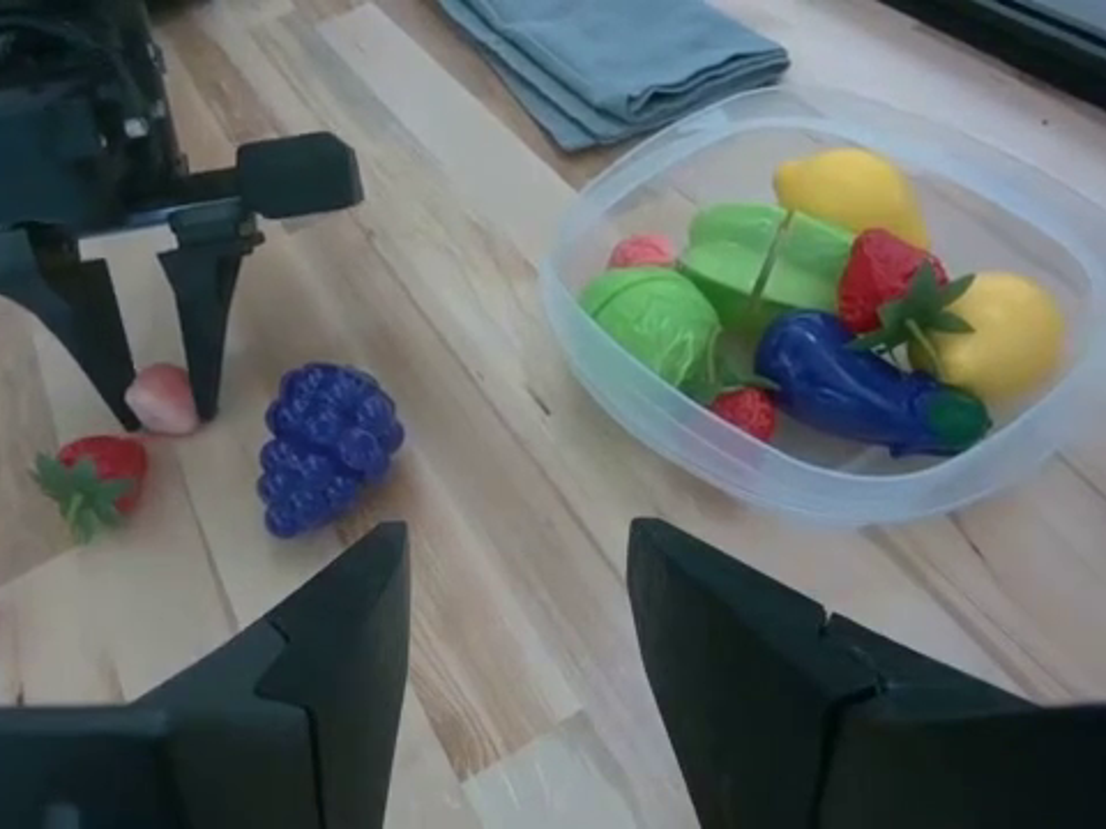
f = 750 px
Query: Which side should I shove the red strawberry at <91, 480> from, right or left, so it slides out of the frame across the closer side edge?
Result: right
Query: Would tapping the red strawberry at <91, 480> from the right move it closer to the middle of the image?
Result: no
